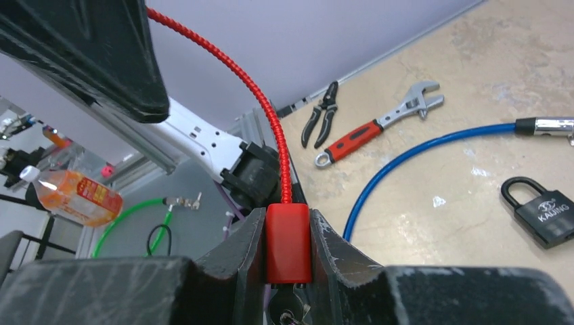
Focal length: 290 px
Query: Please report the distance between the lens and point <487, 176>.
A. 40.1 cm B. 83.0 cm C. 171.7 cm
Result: A
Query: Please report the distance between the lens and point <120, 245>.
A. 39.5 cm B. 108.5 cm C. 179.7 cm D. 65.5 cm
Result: D
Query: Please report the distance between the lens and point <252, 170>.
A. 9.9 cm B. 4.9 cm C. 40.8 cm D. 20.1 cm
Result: C
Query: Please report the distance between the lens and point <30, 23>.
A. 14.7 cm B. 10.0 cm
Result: B
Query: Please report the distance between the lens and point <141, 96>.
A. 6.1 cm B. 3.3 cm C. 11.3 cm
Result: C
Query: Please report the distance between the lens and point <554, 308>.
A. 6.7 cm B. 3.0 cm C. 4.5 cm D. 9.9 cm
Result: B
